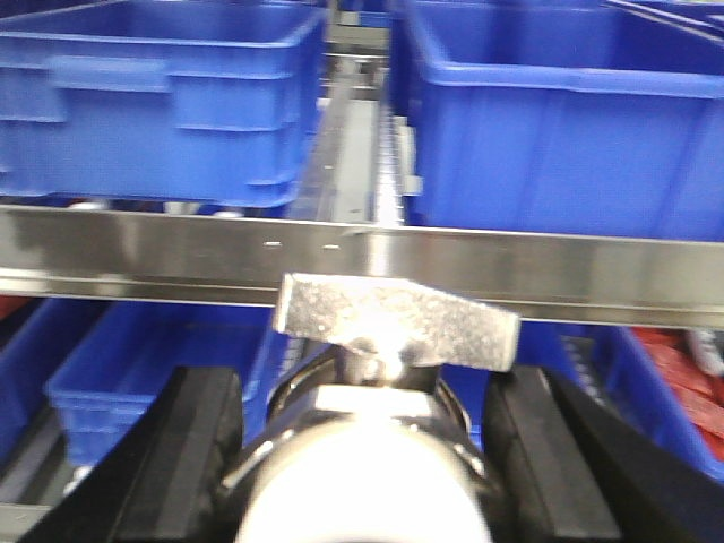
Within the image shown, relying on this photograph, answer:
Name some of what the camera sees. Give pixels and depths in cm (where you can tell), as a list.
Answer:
- shelf bar (588, 277): 55.9 cm
- roller track (362, 148)

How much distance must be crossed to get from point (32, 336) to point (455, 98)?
851 millimetres

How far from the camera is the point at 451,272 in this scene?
21.95 inches

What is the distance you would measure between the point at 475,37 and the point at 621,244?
1.567 ft

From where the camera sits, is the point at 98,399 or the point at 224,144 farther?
the point at 98,399

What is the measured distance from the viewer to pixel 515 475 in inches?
3.55

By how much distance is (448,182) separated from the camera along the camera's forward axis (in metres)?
0.526

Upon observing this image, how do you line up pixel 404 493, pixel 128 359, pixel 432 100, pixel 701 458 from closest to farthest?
pixel 404 493 → pixel 432 100 → pixel 701 458 → pixel 128 359

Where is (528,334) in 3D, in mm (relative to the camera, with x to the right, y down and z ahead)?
(350, 170, 1165)

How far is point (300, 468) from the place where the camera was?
8.5 centimetres

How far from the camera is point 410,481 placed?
0.271 ft

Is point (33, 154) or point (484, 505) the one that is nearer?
point (484, 505)

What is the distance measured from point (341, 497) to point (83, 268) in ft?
1.834

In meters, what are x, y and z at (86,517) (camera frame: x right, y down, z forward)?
(-0.035, 0.034, 0.072)

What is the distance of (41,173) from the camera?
0.562m

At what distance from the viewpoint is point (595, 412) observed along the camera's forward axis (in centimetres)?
9.7

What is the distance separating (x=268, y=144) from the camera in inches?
21.85

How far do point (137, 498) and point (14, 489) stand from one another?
1.037 meters
